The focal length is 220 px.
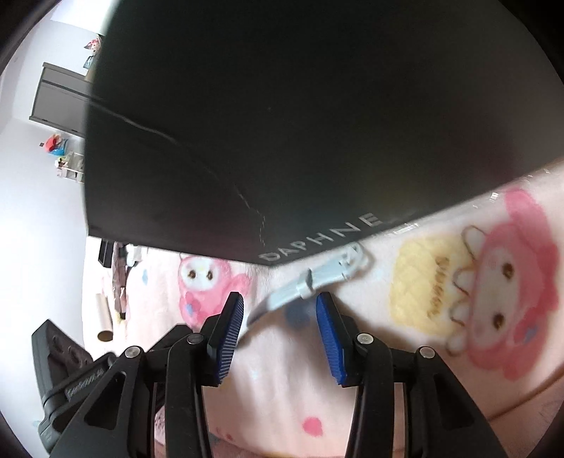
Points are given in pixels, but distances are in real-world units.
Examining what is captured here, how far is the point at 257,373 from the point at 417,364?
3.27 inches

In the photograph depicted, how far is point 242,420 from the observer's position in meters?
0.10

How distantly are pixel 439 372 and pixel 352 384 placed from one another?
3.3 cm

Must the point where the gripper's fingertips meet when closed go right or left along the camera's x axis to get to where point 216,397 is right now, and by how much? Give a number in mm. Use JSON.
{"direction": "left", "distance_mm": 44}

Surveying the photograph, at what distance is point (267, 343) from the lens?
0.10m

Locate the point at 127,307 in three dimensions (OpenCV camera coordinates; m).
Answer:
(-0.202, 0.089, 0.230)

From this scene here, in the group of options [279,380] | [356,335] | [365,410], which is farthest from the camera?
[279,380]

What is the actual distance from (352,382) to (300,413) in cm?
4.7

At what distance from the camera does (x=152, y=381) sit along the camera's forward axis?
0.06 meters

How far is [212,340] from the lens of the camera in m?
0.08

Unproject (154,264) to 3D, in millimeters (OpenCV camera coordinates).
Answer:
(-120, 22, 185)

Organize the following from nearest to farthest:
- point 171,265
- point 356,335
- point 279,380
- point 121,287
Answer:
point 356,335
point 279,380
point 171,265
point 121,287

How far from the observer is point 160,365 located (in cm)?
6.7

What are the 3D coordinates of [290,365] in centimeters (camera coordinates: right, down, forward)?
(0.6, 6.2, 9.5)

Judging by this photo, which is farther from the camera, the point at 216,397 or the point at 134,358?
the point at 216,397

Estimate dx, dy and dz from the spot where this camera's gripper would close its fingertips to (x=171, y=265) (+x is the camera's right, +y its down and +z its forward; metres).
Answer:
(-0.090, -0.016, 0.034)

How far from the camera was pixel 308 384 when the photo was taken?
88mm

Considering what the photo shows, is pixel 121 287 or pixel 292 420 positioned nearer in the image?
pixel 292 420

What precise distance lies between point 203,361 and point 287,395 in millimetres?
50

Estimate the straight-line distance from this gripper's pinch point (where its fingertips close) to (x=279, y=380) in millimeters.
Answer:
49

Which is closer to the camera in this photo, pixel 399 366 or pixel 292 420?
pixel 399 366

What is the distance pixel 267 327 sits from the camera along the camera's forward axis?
10.8 cm

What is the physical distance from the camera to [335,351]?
7.2 centimetres

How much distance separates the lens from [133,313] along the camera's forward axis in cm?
21.1

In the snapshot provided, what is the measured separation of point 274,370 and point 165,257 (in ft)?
0.43

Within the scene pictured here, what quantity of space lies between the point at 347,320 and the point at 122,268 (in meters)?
0.29

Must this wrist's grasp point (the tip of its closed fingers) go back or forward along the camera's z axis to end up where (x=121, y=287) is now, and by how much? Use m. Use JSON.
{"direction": "forward", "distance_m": 0.119}
